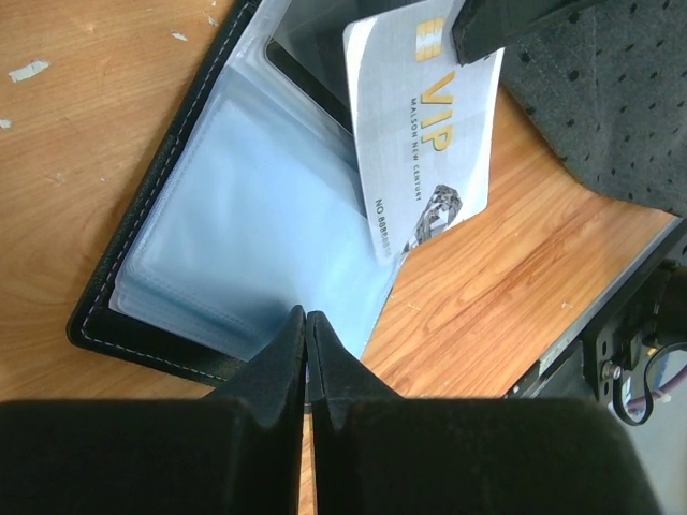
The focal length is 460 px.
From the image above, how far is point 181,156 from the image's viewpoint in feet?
0.40

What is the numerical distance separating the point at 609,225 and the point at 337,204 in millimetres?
236

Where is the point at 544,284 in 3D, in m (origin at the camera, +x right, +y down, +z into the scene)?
(0.114, 0.016, 0.272)

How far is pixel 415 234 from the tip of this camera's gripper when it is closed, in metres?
0.06

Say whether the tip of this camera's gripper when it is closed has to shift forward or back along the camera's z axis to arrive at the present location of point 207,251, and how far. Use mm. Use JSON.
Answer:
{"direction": "back", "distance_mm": 20}

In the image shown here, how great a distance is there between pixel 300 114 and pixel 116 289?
7.3cm

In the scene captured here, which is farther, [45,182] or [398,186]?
[398,186]

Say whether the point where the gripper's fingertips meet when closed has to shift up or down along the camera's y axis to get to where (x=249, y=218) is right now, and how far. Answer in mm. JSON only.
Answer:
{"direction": "up", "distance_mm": 32}

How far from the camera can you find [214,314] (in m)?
0.13

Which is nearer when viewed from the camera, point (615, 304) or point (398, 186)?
point (398, 186)

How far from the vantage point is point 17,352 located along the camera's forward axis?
0.11 m

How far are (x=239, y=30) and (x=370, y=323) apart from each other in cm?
10.8

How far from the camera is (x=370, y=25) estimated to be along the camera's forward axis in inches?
4.83

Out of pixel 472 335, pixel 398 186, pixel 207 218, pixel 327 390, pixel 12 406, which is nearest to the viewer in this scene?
pixel 12 406

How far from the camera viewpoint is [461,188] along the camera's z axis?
7.10 inches

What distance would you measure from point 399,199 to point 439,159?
0.065ft

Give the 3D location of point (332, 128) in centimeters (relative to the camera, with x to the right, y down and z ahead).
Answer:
(-0.4, -4.1, 14.8)

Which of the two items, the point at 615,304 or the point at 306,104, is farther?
the point at 615,304

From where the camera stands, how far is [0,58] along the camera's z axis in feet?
0.32

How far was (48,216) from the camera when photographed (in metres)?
0.11

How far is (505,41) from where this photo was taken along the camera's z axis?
0.14m

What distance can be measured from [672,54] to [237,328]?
274 mm

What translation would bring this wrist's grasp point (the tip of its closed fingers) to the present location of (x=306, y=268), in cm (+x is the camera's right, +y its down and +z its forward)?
(-0.1, -1.6, 0.3)

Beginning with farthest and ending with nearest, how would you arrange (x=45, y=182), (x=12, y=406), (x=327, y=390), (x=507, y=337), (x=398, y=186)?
(x=507, y=337), (x=398, y=186), (x=45, y=182), (x=327, y=390), (x=12, y=406)

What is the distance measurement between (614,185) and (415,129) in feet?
0.67

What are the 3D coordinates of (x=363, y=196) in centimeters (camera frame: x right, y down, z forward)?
(0.6, -2.0, 15.7)

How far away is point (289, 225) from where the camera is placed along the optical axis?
14.5 cm
